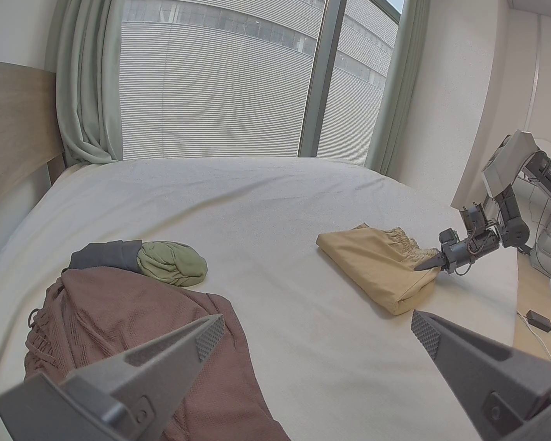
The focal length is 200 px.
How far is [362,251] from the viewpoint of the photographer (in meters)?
0.40

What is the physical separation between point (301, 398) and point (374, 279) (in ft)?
0.78

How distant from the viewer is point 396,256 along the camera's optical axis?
16.46 inches

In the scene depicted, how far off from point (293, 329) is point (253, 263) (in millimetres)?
163

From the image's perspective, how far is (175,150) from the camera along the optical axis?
1.16 metres

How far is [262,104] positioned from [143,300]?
54.41 inches

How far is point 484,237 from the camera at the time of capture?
0.29 meters

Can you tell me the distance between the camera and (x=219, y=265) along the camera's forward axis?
0.40 m

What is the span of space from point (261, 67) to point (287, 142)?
59.8cm

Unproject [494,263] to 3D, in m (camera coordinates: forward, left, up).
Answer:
(0.427, -0.735, -0.159)

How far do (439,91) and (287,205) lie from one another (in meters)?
2.06

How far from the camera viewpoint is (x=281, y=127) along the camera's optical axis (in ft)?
4.76

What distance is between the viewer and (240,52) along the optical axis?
104.3 centimetres

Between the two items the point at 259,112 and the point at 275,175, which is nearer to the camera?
the point at 275,175

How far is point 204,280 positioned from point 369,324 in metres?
0.30

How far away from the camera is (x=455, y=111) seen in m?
1.25

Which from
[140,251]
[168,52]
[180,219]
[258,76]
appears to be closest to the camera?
[140,251]

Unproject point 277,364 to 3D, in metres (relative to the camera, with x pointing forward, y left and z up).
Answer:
(0.237, 0.004, -0.192)

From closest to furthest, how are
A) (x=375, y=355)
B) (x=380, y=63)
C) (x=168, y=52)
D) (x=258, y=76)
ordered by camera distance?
(x=375, y=355) → (x=168, y=52) → (x=258, y=76) → (x=380, y=63)

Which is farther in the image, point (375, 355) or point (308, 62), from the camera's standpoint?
point (308, 62)

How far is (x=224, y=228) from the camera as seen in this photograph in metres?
0.51

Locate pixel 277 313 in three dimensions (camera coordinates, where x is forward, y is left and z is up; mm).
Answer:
(312, 1, -150)
